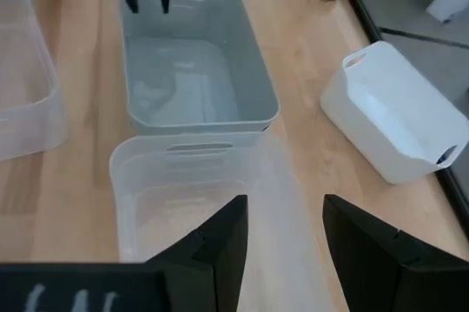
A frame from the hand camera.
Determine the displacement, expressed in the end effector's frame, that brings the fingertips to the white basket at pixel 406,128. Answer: 23.8 cm to the right; 6.5 cm down; 36.5 cm forward
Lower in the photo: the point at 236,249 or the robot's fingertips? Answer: the point at 236,249
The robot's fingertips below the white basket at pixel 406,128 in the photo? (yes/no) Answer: yes
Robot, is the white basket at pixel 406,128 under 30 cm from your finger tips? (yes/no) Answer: no
